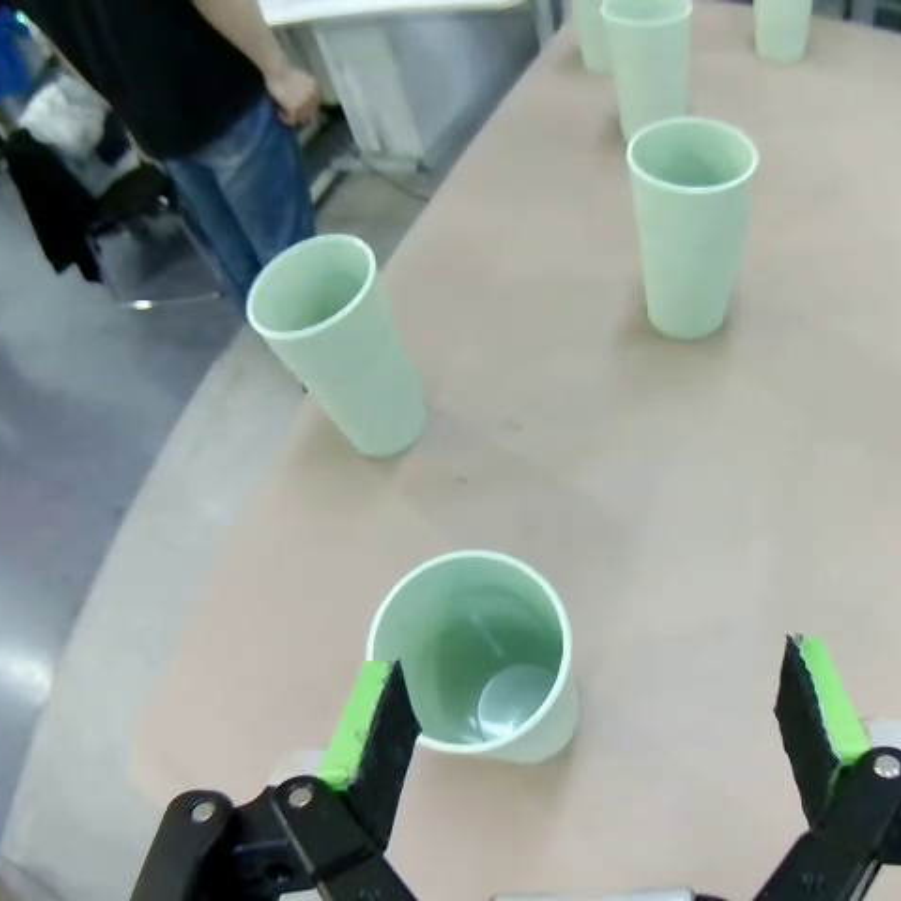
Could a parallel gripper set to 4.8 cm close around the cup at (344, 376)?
no
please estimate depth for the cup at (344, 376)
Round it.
Roughly 17 in.
